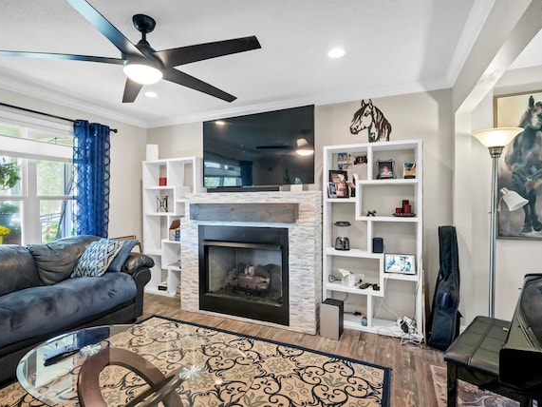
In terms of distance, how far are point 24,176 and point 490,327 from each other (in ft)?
14.6

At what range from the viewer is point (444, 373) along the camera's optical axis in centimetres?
226

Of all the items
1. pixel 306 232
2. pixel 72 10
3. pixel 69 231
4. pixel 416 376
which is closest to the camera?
pixel 72 10

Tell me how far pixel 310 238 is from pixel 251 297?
1.03 m

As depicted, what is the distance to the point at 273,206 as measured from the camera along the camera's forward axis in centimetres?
304

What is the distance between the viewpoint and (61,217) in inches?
136

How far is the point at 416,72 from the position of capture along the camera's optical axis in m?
2.77

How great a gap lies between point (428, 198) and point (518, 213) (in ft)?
2.32

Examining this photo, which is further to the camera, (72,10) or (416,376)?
(416,376)

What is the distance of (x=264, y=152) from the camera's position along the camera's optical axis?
3.35 metres

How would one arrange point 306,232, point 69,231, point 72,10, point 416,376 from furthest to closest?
point 69,231 → point 306,232 → point 416,376 → point 72,10

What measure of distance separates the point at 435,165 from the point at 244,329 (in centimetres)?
258

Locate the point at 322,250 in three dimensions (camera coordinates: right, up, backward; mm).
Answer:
(559, -518, -3193)

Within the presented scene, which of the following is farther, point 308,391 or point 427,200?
point 427,200

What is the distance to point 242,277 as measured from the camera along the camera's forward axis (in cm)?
346

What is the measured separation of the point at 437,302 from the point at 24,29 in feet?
12.9

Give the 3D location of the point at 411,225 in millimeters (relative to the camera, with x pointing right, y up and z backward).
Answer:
(1460, -233, -3062)

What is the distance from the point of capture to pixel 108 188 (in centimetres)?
372

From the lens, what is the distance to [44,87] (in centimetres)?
303

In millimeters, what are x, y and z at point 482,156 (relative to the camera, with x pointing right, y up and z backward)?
(1961, 437, -2754)

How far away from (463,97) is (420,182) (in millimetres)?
781

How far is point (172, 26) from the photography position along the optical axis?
1.94m

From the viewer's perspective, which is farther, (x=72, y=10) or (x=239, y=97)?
(x=239, y=97)
